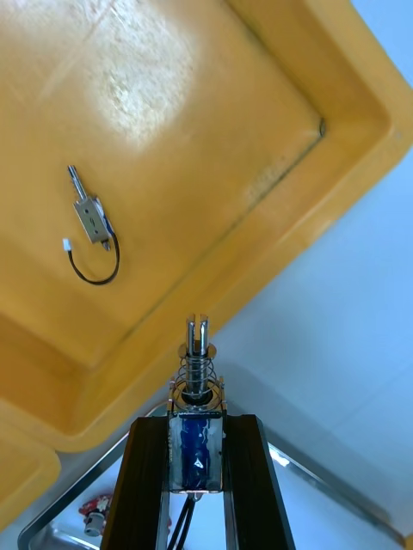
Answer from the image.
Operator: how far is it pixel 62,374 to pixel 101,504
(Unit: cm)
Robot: 15.4
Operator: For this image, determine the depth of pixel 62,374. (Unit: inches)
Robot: 10.5
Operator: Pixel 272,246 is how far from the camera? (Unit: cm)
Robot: 19.3
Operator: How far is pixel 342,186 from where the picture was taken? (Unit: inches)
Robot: 7.2
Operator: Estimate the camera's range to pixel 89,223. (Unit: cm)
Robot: 22.8
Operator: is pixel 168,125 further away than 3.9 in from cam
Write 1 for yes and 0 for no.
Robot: 1
